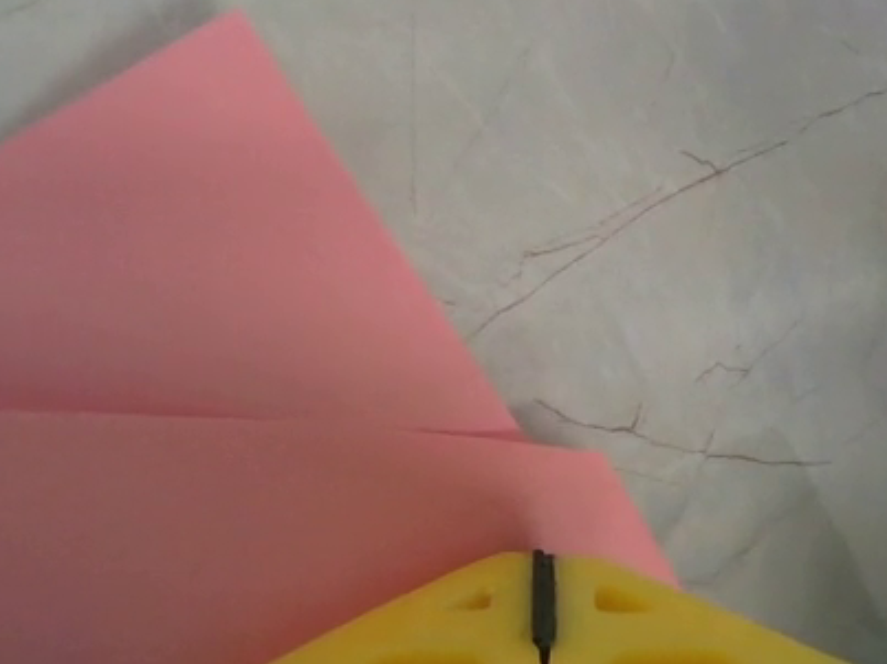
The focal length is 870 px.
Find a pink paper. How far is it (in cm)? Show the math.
Pixel: (170, 253)
Opposite edges: (176, 413), (194, 33)
Apparent size = √((194 - 176)² + (413 - 33)²) = 380 px
Actual size ≈ 3.4 cm
Distance from the camera = focal length × actual size / apparent size = 870 × 3.4 / 380 = 7.8 cm
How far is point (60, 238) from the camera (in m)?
0.070
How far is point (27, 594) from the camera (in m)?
0.067
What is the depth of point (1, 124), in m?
0.068
